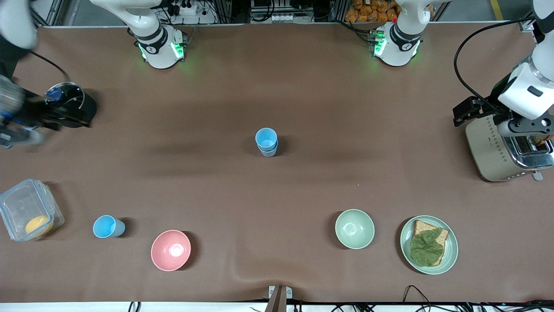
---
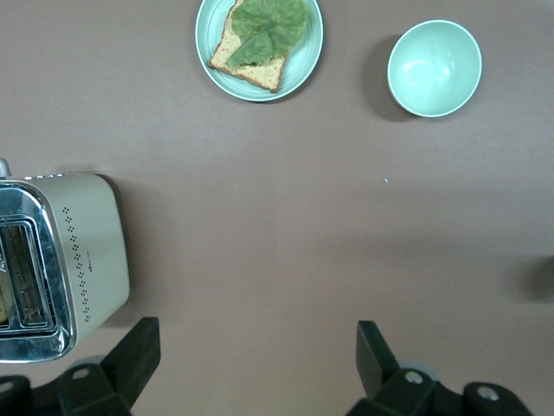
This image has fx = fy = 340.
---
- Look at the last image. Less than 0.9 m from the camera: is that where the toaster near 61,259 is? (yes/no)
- yes
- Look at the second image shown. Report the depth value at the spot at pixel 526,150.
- The spot at pixel 526,150 sits about 0.549 m away.
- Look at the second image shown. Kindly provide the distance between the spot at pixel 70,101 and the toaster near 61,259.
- Close to 0.292 m.
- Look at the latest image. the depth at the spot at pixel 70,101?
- About 0.568 m from the camera.
